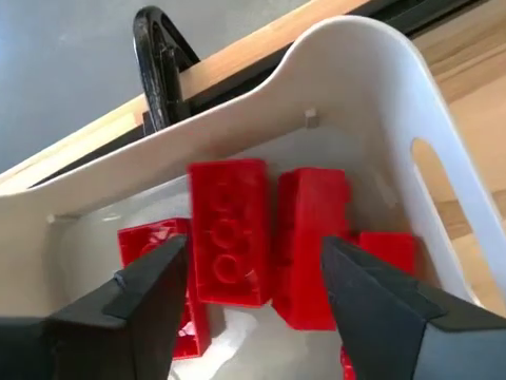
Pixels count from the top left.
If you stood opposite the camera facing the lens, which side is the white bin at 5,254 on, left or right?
right
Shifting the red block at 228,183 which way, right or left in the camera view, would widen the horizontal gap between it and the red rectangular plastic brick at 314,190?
left
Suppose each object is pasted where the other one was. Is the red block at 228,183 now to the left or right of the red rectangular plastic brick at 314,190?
right
